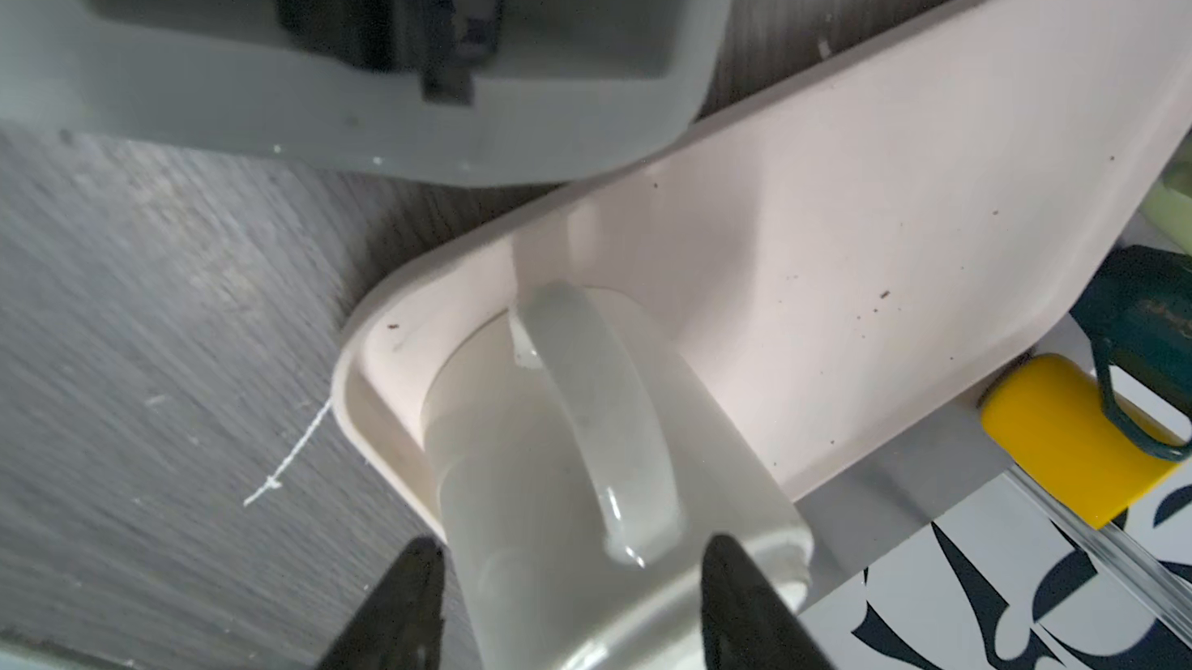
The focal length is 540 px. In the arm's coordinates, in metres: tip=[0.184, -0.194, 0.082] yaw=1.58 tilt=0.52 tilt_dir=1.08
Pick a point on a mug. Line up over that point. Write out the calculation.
Mug: pixel (552, 535)
Where the gripper would land: (447, 311)
Gap right in the image ≈ 0.003 m
Gap up in the image ≈ -0.012 m
Image right, in the arm's axes = (cos(yaw), sin(yaw)) = (cos(1.58), sin(1.58)) = (-0.009, 1.000)
Image up, in the arm's axes = (-sin(yaw), cos(yaw)) = (-1.000, -0.009)
Move = gap right × image right + gap up × image up = 0.003 × (-0.009, 1.000) + (-0.012) × (-1.000, -0.009) = (0.012, 0.003) m
New position = tip + move = (0.184, -0.194) + (0.012, 0.003) = (0.196, -0.191) m
Distance to move = √(0.012² + 0.003²) = 0.012 m
Lined up before moving (within 0.02 m)? 0.012 < 0.02, so yes
